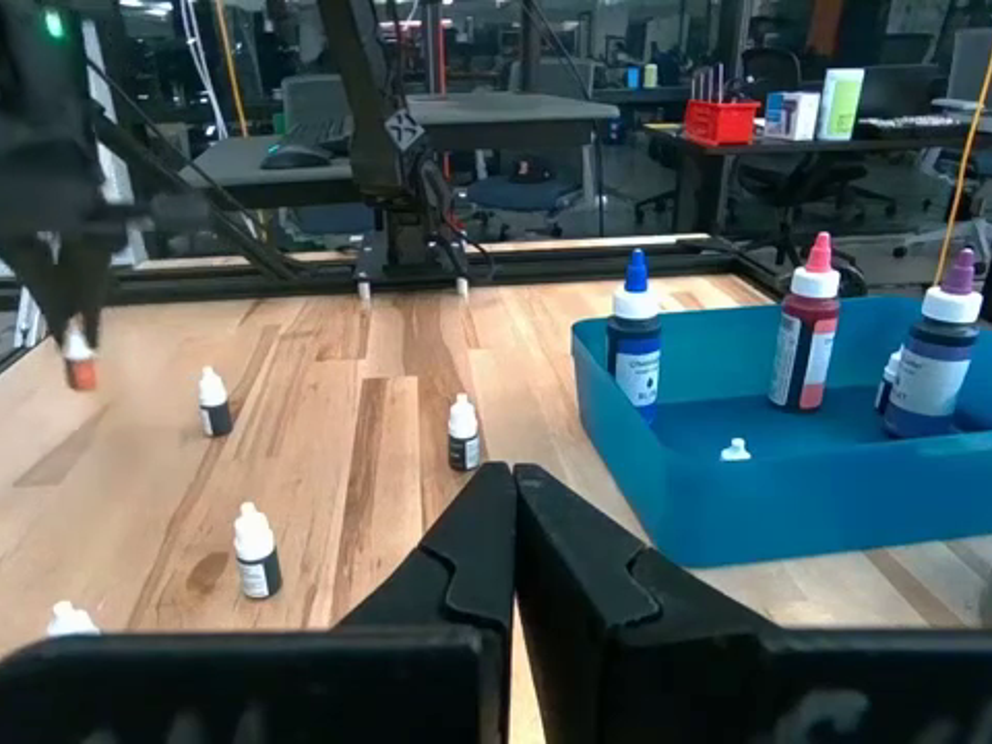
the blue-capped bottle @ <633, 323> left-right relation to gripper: right
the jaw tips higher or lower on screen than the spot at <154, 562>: higher
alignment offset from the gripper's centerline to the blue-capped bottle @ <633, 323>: right: 10.6 cm; down: 6.1 cm
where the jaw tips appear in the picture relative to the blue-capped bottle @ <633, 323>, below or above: below
